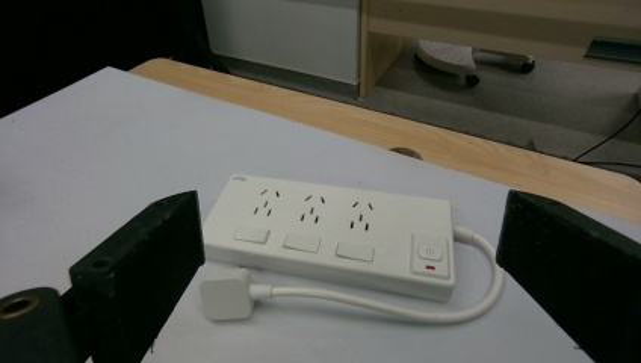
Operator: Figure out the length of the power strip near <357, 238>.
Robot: 211 mm
